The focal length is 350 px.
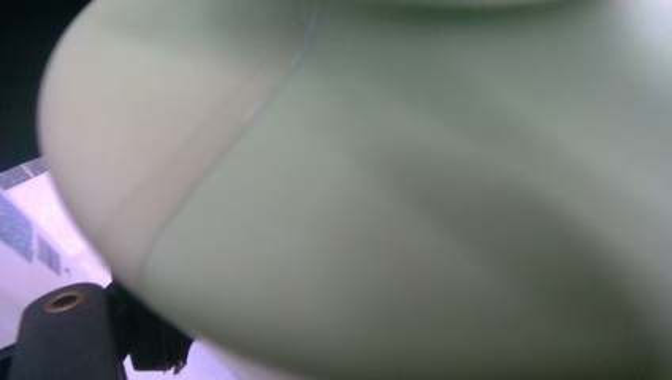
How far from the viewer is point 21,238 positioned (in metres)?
0.218

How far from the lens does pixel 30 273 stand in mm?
218
